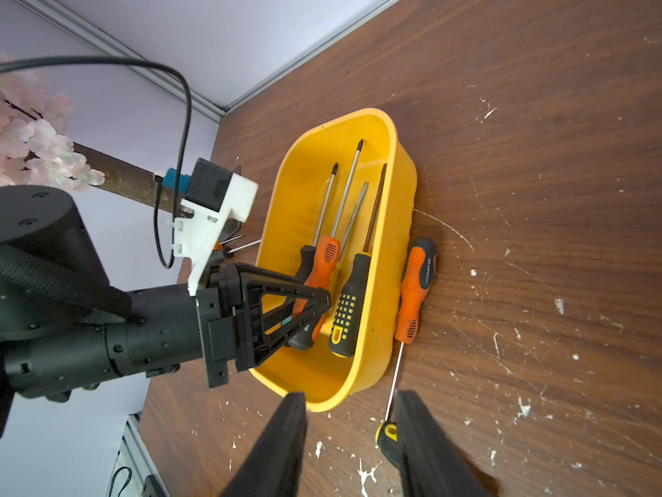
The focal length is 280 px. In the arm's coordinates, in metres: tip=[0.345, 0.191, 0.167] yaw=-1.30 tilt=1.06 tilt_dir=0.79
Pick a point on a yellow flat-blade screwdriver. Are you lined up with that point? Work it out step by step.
Yellow flat-blade screwdriver: pixel (346, 325)
Spot straight below the gripper: (479, 393)
Gap right in the picture ≈ -0.097 m
Gap up in the picture ≈ 0.050 m
Picture right, in the arm's axes = (cos(yaw), sin(yaw)) = (cos(-1.30), sin(-1.30)) = (0.267, -0.964)
Picture up, in the arm's axes = (-sin(yaw), cos(yaw)) = (0.964, 0.267)
Move = gap right × picture right + gap up × picture up = -0.097 × (0.267, -0.964) + 0.050 × (0.964, 0.267) = (0.022, 0.107) m
Target = tip + move = (0.345, 0.191) + (0.022, 0.107) = (0.367, 0.298) m
Length of the move = √(0.022² + 0.107²) = 0.109 m
Lined up (within 0.02 m)? 0.109 ≥ 0.02, so no
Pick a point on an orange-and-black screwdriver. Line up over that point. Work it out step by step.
Orange-and-black screwdriver: pixel (420, 268)
Spot straight below the gripper: (479, 393)
Gap right in the picture ≈ -0.022 m
Gap up in the picture ≈ 0.087 m
Picture right, in the arm's axes = (cos(yaw), sin(yaw)) = (cos(-1.30), sin(-1.30)) = (0.267, -0.964)
Picture up, in the arm's axes = (-sin(yaw), cos(yaw)) = (0.964, 0.267)
Move = gap right × picture right + gap up × picture up = -0.022 × (0.267, -0.964) + 0.087 × (0.964, 0.267) = (0.078, 0.044) m
Target = tip + move = (0.345, 0.191) + (0.078, 0.044) = (0.423, 0.235) m
Length of the move = √(0.078² + 0.044²) = 0.090 m
Already lined up (within 0.02 m)? 0.090 ≥ 0.02, so no
